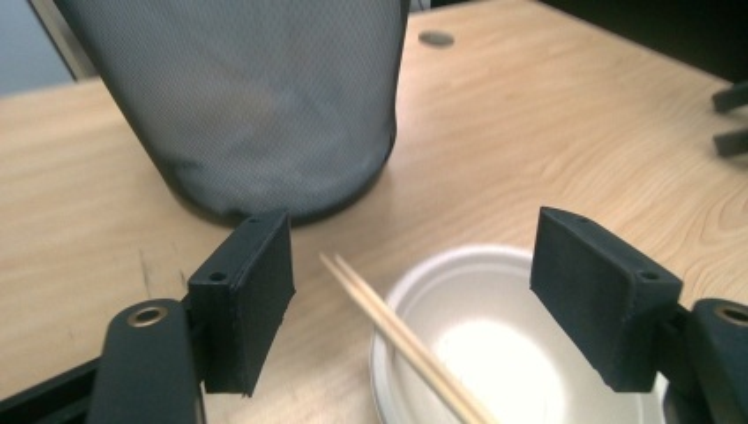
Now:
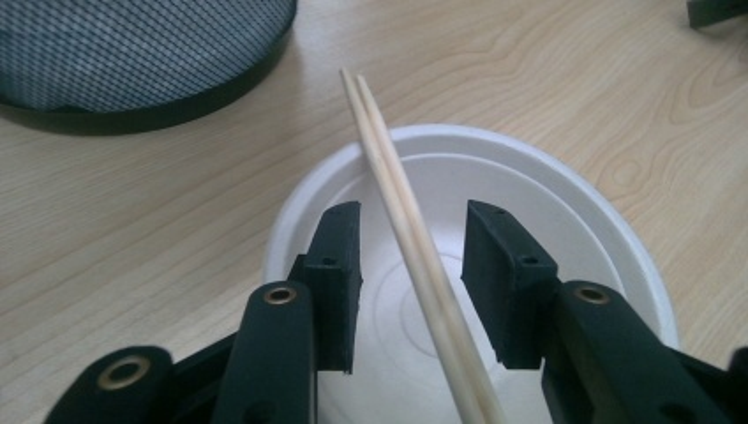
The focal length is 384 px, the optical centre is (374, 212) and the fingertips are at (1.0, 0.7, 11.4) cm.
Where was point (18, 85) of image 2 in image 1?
[213, 196]
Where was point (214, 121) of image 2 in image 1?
[332, 224]
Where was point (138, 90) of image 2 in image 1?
[284, 204]
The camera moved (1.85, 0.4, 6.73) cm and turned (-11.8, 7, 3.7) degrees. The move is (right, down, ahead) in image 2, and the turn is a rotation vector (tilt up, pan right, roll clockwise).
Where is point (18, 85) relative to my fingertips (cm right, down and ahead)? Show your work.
In image 1: (213, 196)
Lens distortion: small
Without the rotation = (213, 196) rotated by (11.8, -7, -3.7) degrees = (145, 124)
Disparity in x = 145 - 18 = 127 px
Pixels from centre = 145 - 374 = -229 px
Depth = (focal length * move right - pixels from centre * move ahead) / disparity = (384 * 1.85 - (-229) * 6.73) / 127 = (710.4 - (-1541.17)) / 127 = 2251.57 / 127 = 17.7 cm
Right of the camera ~ -16.6 cm
Down from the camera ~ -5.9 cm
Offset = (right, down, depth) - fingertips = (-16.6, -5.9, 17.7) - (1.0, 0.7, 11.4) = (-17.6, -6.6, 6.3) cm
Is that point where the fingertips would close? no
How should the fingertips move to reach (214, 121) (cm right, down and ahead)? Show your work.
In image 1: (332, 224)
Lens distortion: small
Without the rotation = (332, 224) rotated by (11.8, -7, -3.7) degrees = (281, 148)
Disparity in x = 281 - 214 = 67 px
Pixels from centre = 281 - 374 = -93 px
Depth = (focal length * move right - pixels from centre * move ahead) / disparity = (384 * 1.85 - (-93) * 6.73) / 67 = (710.4 - (-625.89)) / 67 = 1336.29 / 67 = 19.9 cm
Right of the camera = (x - centre x) * depth / focal length = (214 - 374) * 19.9 / 384 = -8.3 cm
Down from the camera = (y - centre y) * depth / focal length = (121 - 212) * 19.9 / 384 = -4.7 cm
Offset = (right, down, depth) - fingertips = (-8.3, -4.7, 19.9) - (1.0, 0.7, 11.4) = (-9.3, -5.4, 8.5) cm
Is that point where the fingertips would close? no
